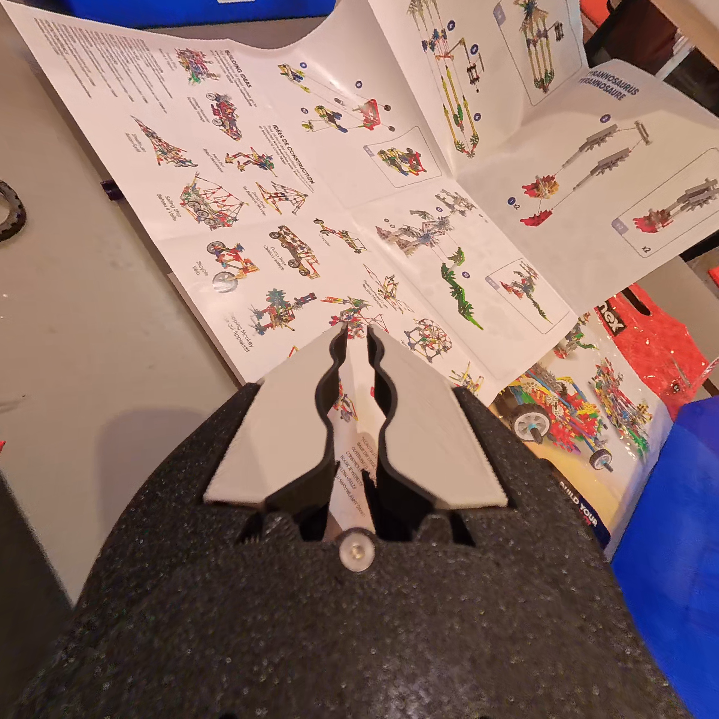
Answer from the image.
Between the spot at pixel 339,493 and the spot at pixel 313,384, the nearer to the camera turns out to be the spot at pixel 313,384.
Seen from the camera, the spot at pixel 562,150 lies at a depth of 26.7 cm.
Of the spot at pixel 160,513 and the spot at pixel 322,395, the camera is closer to the spot at pixel 160,513.
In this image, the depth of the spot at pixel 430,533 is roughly 5.7 cm.
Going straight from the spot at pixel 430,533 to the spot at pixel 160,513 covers 5.4 cm.
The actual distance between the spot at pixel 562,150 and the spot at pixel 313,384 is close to 32.2 cm.
